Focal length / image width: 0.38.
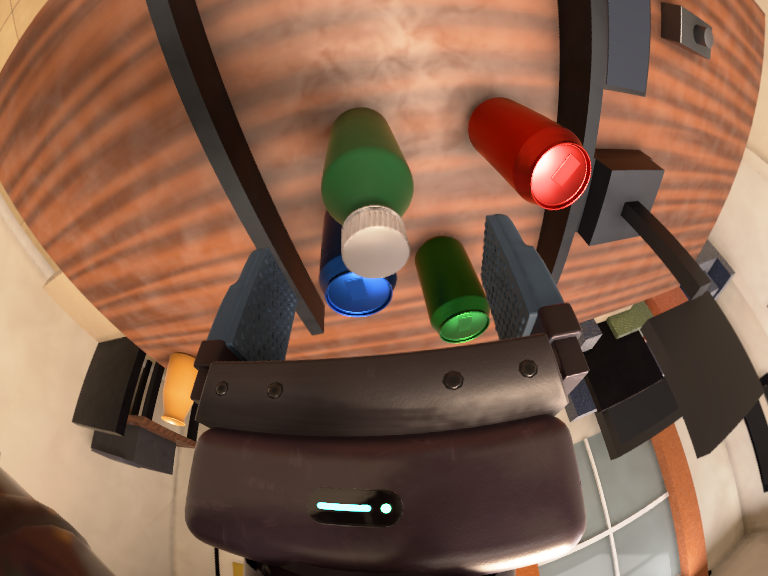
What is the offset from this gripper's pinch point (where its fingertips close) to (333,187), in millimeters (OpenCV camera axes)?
(-25, -42, 16)

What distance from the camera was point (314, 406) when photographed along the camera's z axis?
0.06 meters

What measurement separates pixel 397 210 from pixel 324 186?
1.76 inches

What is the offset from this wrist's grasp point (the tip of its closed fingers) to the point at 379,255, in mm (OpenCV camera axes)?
(0, -2, -6)

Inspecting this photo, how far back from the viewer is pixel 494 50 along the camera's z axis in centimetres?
18.8

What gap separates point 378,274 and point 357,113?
0.15 metres

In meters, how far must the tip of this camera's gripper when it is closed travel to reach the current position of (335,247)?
0.10

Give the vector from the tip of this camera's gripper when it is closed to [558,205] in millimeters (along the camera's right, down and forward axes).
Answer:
(133, -50, 53)

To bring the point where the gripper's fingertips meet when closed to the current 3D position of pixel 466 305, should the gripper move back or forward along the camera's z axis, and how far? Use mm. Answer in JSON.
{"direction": "forward", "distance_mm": 137}

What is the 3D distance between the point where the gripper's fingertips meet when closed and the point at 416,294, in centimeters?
29.9

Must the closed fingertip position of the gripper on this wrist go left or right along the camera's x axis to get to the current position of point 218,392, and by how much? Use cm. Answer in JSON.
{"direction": "left", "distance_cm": 4.3}

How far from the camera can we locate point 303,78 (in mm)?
199

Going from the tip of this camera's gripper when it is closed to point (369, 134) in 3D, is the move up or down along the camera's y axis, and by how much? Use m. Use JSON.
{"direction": "up", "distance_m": 0.083}

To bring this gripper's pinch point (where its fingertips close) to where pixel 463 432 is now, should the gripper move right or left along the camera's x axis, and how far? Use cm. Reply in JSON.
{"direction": "right", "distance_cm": 1.9}

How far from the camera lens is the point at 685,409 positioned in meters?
0.14

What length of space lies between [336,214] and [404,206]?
0.04 meters

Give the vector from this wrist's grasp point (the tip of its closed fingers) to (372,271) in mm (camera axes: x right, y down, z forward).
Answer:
(-3, 4, 1)

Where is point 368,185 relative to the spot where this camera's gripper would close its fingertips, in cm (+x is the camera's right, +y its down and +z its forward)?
(-0.6, -3.9, 0.6)

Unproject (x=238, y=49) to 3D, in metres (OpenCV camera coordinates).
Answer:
(-0.125, -0.205, 0.166)

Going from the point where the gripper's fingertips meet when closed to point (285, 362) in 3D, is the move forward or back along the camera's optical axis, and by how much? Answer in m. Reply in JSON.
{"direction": "back", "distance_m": 0.059}
